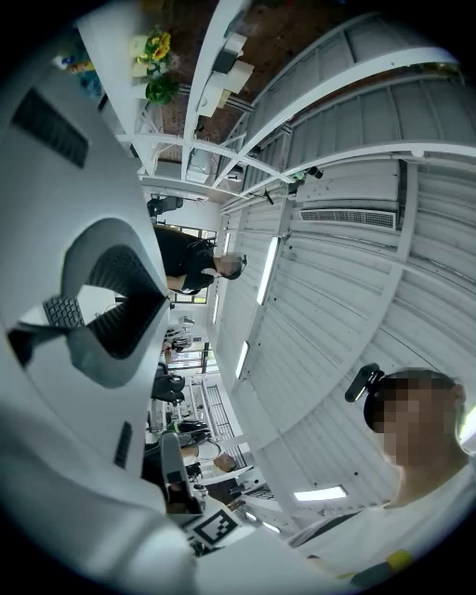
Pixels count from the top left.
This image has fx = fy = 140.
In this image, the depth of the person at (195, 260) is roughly 1.1 m.
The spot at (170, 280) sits 1.0 m from the camera.
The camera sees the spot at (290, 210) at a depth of 2.2 m.
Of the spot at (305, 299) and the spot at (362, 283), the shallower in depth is the spot at (362, 283).
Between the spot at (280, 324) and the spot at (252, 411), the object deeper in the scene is the spot at (252, 411).
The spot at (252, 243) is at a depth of 3.5 m.
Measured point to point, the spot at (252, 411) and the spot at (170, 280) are 4.0 m apart.
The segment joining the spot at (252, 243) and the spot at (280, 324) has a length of 2.2 m.
